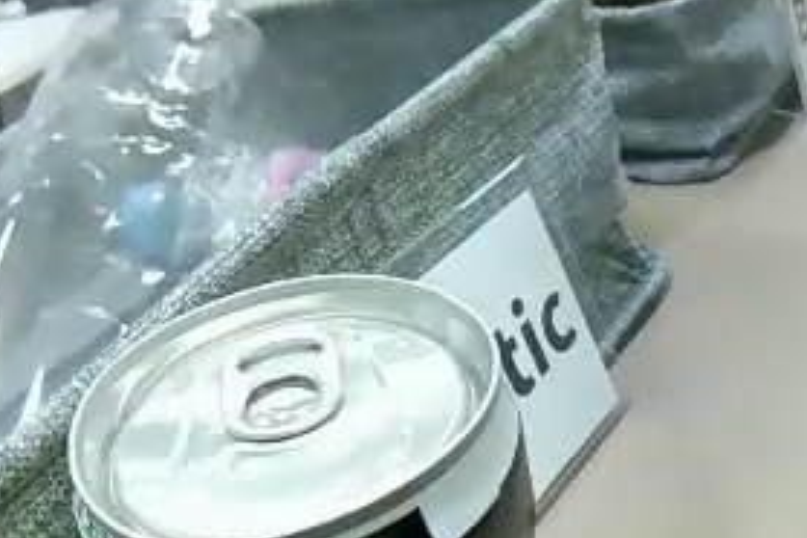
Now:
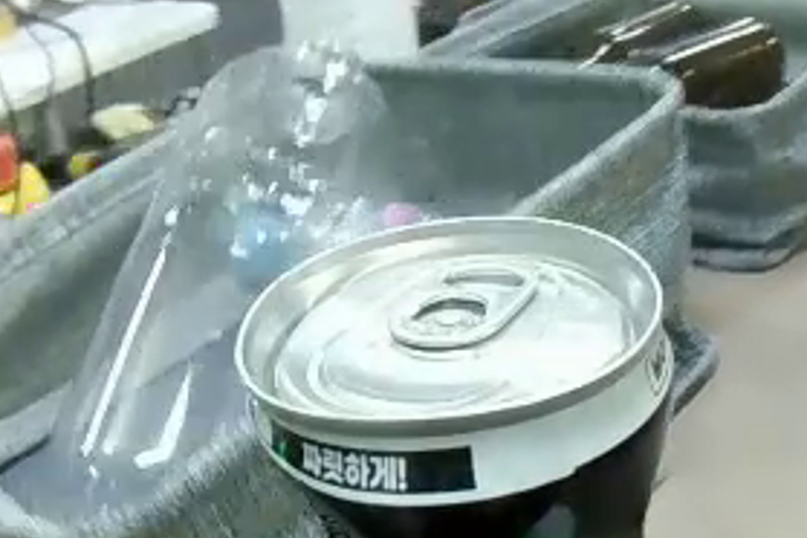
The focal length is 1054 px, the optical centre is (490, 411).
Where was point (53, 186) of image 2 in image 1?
out of view
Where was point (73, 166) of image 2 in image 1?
out of view
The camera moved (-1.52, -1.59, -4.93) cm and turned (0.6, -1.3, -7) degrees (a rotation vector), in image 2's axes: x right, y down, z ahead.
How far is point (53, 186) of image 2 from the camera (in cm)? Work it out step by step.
In image 1: out of view, so can't triangulate
Depth ~ 89.9 cm
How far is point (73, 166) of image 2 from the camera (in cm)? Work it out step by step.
In image 1: out of view, so can't triangulate
Depth ~ 92.4 cm
